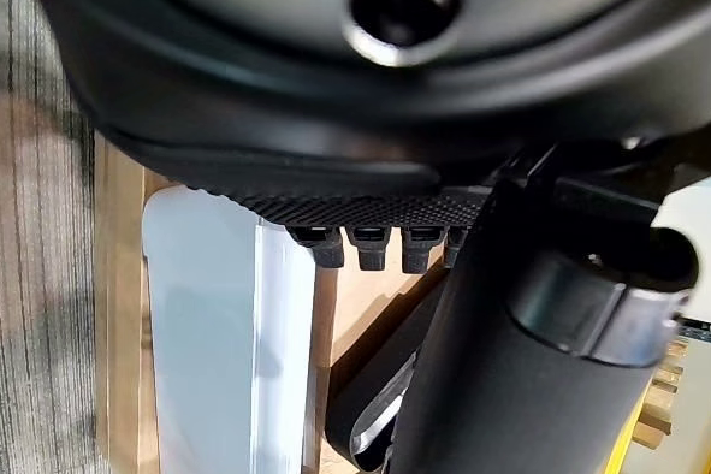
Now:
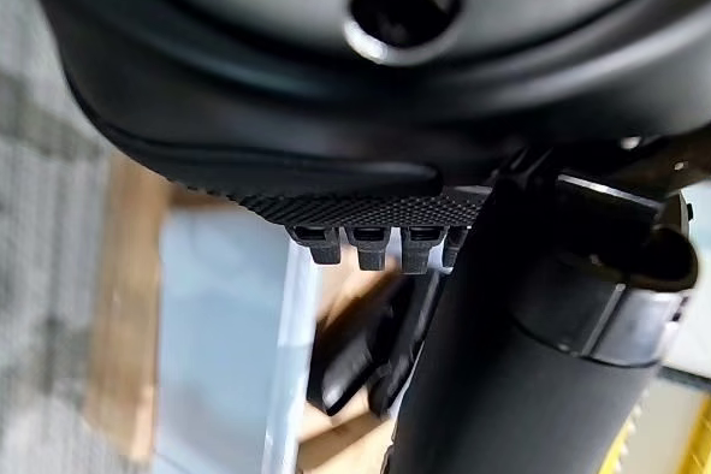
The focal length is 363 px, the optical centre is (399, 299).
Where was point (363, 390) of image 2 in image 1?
hidden
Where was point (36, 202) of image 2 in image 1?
[11, 204]
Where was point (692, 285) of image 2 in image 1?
on the gripper
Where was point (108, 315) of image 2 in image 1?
[113, 334]
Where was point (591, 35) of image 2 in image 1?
on the gripper
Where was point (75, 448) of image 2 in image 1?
out of view
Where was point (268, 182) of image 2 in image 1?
on the gripper
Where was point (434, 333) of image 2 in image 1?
on the gripper
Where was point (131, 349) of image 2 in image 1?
[132, 378]
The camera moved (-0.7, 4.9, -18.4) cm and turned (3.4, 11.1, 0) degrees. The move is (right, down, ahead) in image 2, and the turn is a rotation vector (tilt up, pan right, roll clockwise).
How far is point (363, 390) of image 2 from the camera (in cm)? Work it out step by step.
In image 1: hidden, so can't triangulate
Depth ≈ 58.8 cm
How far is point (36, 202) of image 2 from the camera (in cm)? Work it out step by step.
In image 1: (11, 204)
Lens distortion: too large to triangulate
Depth ≈ 50.8 cm
